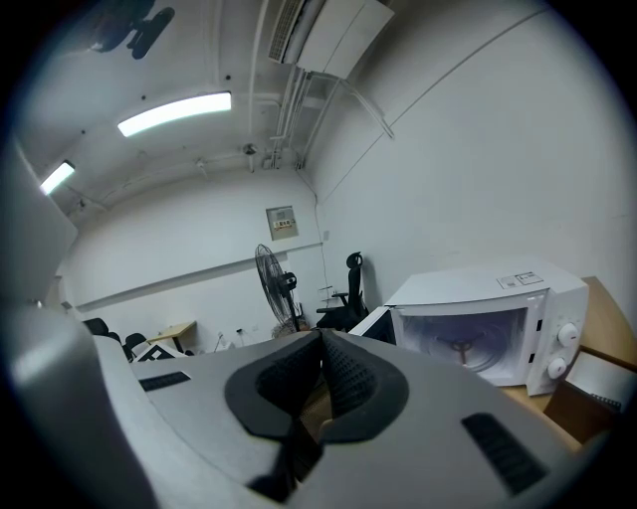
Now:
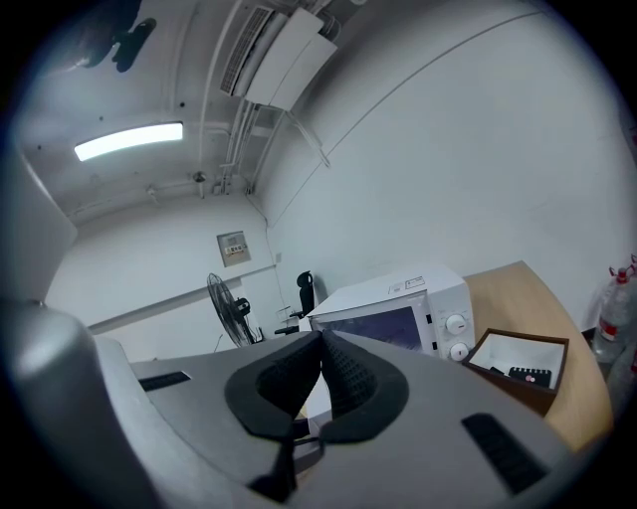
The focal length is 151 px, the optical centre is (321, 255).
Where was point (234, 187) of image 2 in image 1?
[284, 161]
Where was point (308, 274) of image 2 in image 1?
[357, 256]
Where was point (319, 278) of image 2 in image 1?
[369, 261]
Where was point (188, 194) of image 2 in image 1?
[238, 167]
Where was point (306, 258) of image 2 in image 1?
[357, 238]
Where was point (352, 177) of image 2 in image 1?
[421, 150]
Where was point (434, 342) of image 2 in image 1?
[533, 354]
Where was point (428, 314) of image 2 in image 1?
[540, 319]
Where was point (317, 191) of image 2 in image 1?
[377, 165]
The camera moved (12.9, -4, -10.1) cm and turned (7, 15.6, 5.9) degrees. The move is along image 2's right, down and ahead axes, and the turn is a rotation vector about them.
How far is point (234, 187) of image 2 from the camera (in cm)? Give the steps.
Match in image 1: (284, 161)
Lens distortion: too large to triangulate
Depth by eye ≈ 262.4 cm
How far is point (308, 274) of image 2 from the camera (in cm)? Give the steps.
Match in image 1: (357, 256)
Lens distortion: small
Without the rotation = (357, 256) rotated by (-7, -15.6, -5.9) degrees = (316, 273)
Disparity in x = 316 - 308 = 8 px, too small to triangulate
Depth by eye ≈ 193.0 cm
